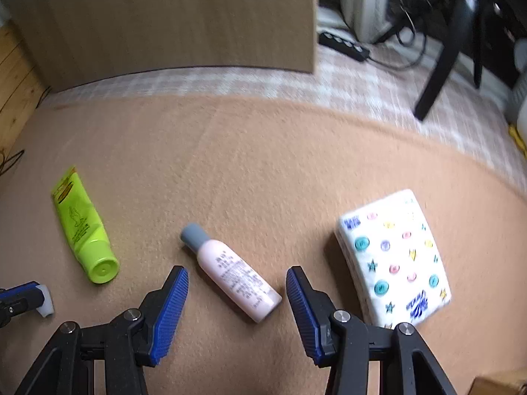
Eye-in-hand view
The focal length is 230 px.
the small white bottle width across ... 20 mm
